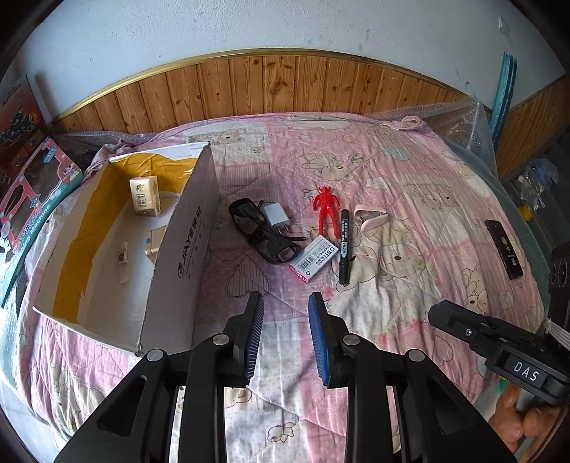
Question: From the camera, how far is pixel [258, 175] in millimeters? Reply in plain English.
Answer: That's 437mm.

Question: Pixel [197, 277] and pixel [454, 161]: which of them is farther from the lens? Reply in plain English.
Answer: Pixel [454, 161], it's more distant.

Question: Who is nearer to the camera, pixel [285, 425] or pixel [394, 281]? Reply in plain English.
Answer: Pixel [285, 425], by the look of it.

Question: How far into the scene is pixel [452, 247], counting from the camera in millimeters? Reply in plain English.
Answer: Pixel [452, 247] sits about 343mm away.

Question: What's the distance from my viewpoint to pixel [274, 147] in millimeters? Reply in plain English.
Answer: Estimated at 500mm.

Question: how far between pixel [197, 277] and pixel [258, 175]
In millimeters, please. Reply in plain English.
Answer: Around 248mm, point to point.

